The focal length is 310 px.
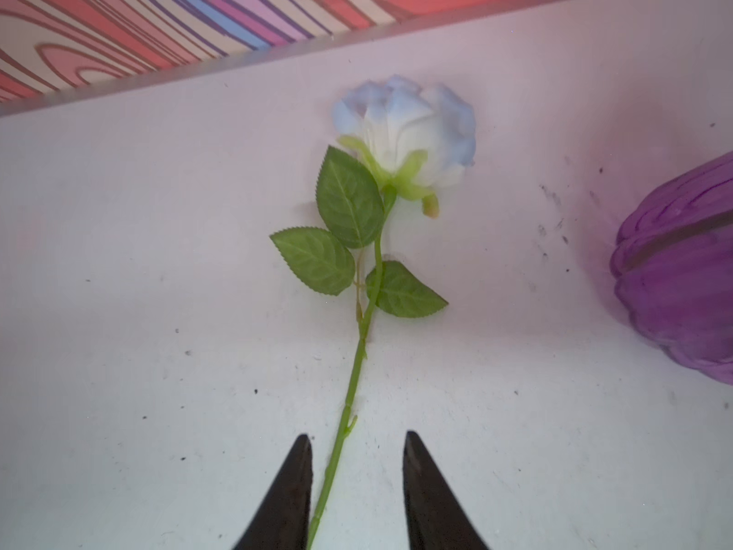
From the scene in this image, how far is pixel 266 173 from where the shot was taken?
0.758 feet

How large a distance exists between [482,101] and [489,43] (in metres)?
0.055

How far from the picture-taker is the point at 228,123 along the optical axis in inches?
9.67

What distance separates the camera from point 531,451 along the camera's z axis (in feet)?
0.571

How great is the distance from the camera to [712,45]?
236mm

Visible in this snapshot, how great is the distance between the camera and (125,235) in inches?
8.83

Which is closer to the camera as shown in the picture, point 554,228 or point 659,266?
point 659,266

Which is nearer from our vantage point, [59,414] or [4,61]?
[59,414]

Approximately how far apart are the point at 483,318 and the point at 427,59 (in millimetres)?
198

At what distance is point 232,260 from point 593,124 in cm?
27.0

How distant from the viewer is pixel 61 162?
24.7 cm

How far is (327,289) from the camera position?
0.180 meters

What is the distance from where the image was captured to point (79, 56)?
26.6cm

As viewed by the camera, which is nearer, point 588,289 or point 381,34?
point 588,289

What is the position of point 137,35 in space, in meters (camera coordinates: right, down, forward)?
(-0.202, -0.198, 0.259)

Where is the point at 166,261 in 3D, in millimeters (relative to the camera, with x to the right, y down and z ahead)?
(-147, -10, 217)

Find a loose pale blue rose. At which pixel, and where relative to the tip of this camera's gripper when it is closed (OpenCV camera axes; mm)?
[372, 294], offset (9, -39, 97)

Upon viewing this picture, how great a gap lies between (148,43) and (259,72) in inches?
4.34
